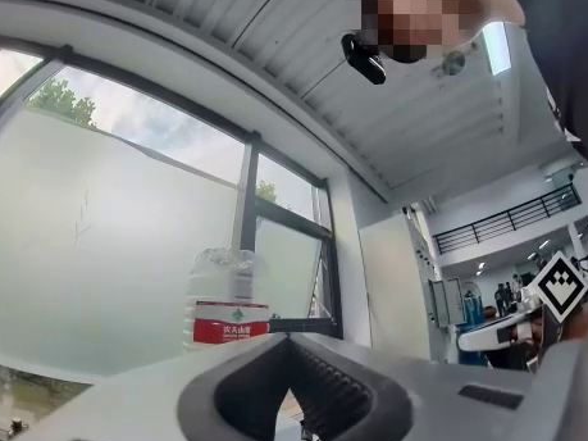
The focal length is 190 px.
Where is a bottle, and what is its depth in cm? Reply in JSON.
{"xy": [227, 292], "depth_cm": 44.5}
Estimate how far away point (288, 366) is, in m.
0.095
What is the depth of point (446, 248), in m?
6.035
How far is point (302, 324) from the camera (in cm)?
123.9
